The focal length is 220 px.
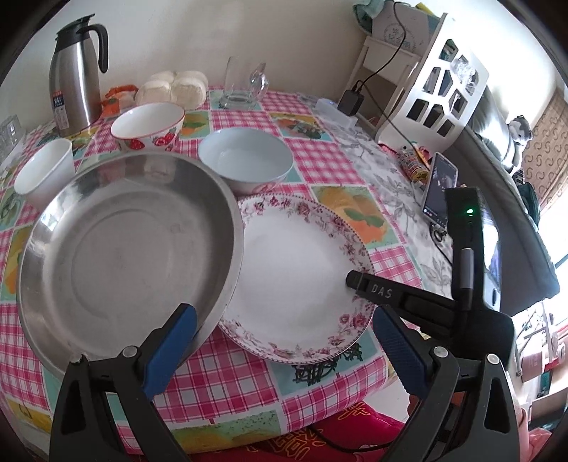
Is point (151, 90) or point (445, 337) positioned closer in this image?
point (445, 337)

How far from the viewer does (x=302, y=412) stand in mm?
153

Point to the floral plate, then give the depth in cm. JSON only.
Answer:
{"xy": [302, 270], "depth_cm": 22.9}

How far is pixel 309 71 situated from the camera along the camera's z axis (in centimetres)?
52.7

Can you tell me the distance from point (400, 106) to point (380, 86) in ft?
1.045

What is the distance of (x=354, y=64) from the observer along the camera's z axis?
0.521 m

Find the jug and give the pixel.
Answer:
(74, 73)

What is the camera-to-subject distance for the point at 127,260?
15.7 centimetres

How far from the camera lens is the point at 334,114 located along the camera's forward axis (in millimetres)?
485

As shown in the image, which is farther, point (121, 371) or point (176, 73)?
point (176, 73)

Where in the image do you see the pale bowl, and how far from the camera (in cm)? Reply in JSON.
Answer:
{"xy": [246, 162], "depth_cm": 26.4}

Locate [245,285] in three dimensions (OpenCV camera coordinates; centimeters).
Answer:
(-3.6, 3.9, 20.3)

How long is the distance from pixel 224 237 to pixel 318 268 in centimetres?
11.3

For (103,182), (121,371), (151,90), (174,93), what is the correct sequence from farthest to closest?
(174,93)
(151,90)
(103,182)
(121,371)

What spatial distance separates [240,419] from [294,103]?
0.622 m

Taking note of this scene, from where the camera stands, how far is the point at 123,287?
0.145 meters

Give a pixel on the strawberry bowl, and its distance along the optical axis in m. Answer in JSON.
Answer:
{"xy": [148, 125], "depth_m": 0.260}

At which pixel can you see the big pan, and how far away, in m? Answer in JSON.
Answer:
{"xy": [128, 245], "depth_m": 0.164}

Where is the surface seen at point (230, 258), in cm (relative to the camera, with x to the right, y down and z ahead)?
(-3.7, 1.0, 14.9)

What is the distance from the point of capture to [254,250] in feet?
0.740

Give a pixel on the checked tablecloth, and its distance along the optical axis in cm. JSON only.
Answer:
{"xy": [231, 377], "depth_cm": 15.6}

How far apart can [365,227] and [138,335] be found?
0.298 m

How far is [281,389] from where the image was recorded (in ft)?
0.522
